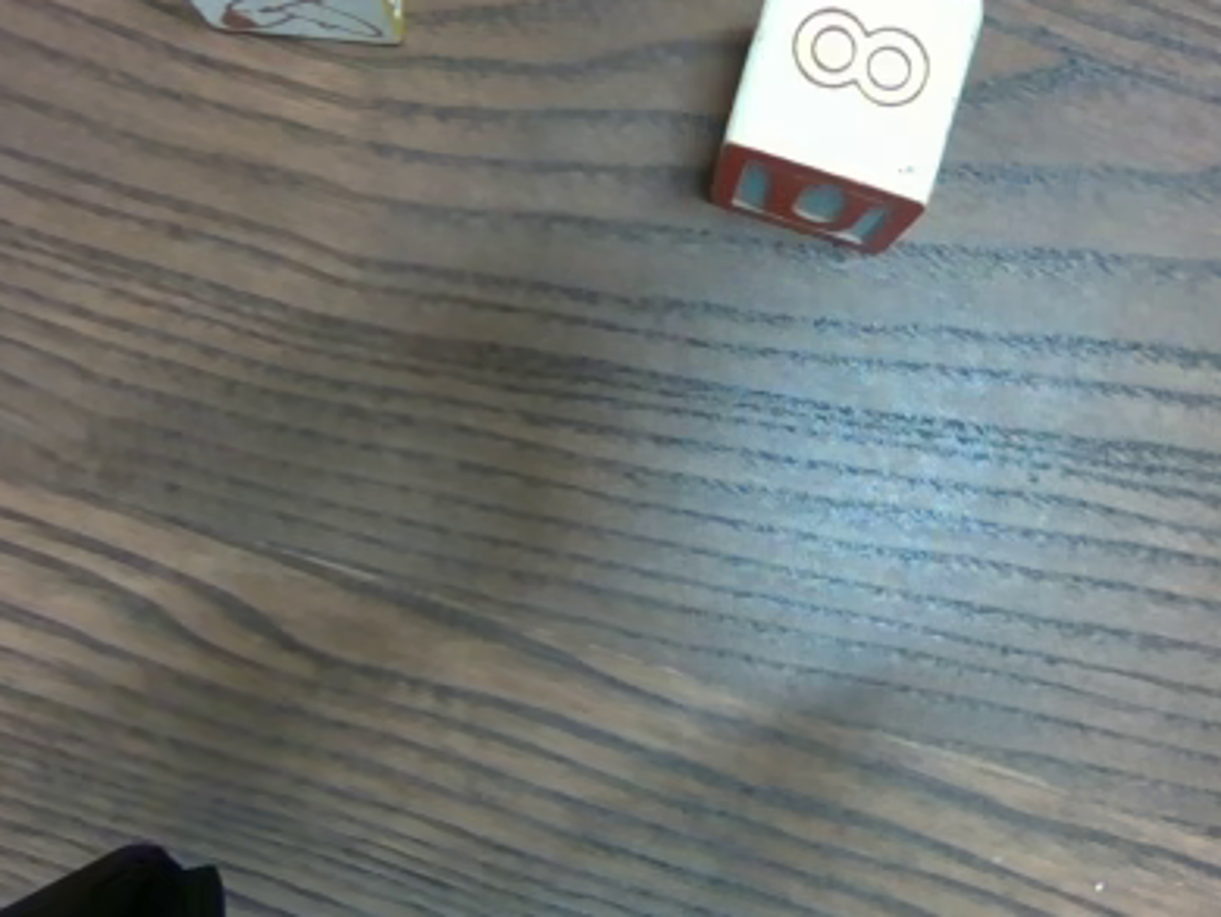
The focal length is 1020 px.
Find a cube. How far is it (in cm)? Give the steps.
Position in the image: (859, 57)
Edge pixels: (747, 69), (948, 130)
Apparent span = sqrt((948 - 747)**2 + (130 - 69)**2) = 210 px
Physical span ~ 2.9 cm
Depth = focal length * physical span / apparent span = 1020 * 2.9 / 210 = 14.1 cm
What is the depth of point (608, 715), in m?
0.172
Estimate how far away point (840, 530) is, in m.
0.174
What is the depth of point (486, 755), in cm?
17.1
